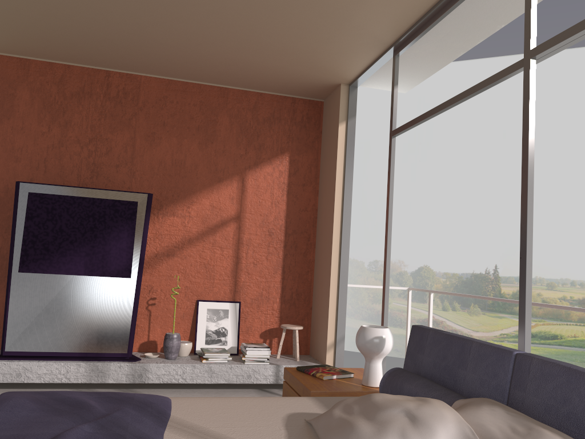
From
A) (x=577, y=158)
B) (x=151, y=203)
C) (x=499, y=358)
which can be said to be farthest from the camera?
(x=577, y=158)

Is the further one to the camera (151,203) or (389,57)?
(151,203)

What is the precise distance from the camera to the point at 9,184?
4963 mm

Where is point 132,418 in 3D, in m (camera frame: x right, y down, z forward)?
(-0.63, 0.79, 2.00)

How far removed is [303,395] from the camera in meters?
2.89

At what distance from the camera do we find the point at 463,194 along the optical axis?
21.0 meters

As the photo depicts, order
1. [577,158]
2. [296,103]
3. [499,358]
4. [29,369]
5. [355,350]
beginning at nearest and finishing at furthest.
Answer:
[499,358] < [29,369] < [296,103] < [577,158] < [355,350]

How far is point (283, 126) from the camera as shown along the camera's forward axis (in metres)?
5.70

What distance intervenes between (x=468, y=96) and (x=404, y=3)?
3.06ft

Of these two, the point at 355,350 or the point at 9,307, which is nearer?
the point at 9,307

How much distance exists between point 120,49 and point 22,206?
1707 millimetres

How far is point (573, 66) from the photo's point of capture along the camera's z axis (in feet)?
64.8

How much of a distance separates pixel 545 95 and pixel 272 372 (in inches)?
763

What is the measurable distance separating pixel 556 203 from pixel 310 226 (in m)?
17.0

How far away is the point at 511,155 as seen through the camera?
2034 centimetres

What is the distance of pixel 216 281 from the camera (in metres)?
5.39

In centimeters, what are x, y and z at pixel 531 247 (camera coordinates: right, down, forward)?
(119, 14, 254)

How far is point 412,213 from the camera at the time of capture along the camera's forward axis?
21.8 m

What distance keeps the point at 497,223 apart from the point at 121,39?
61.1 ft

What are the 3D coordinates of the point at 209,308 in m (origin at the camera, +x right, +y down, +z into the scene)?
(-0.87, 0.93, 5.33)

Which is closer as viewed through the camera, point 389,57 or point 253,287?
point 389,57

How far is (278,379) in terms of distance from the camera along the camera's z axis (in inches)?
193

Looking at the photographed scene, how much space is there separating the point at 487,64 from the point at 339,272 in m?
19.1
